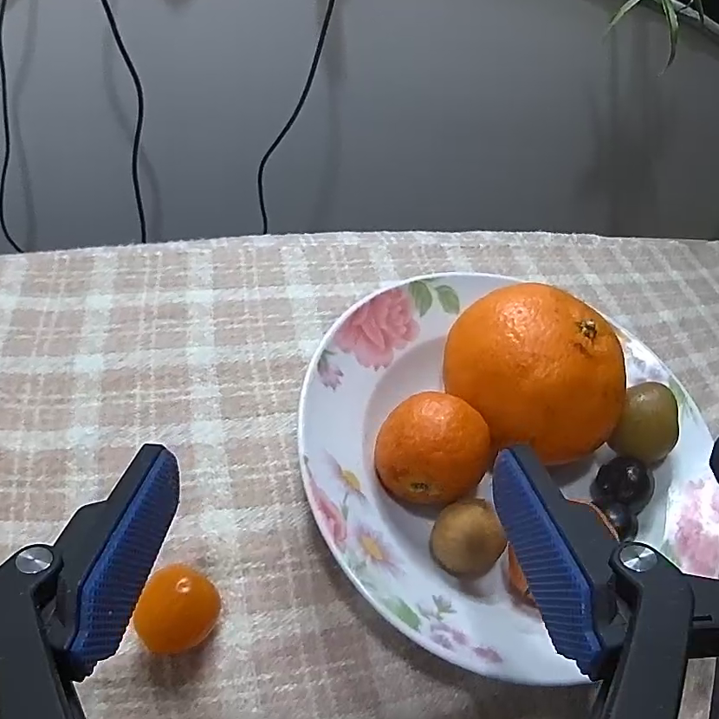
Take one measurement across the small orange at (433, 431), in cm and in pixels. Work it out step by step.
Actual size ≈ 3.6 cm
Opposite edges: (430, 503), (435, 392)
Size in the image = √((435 - 430)² + (503 - 392)²) = 111 px
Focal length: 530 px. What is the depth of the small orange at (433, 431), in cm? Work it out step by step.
Depth = focal length · actual size / size in the image = 530 · 3.6 / 111 = 17.2 cm
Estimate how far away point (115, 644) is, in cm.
7.0
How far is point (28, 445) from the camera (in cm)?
17.3
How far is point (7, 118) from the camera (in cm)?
34.0
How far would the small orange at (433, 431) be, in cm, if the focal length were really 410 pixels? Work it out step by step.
Depth = focal length · actual size / size in the image = 410 · 3.6 / 111 = 13.3 cm
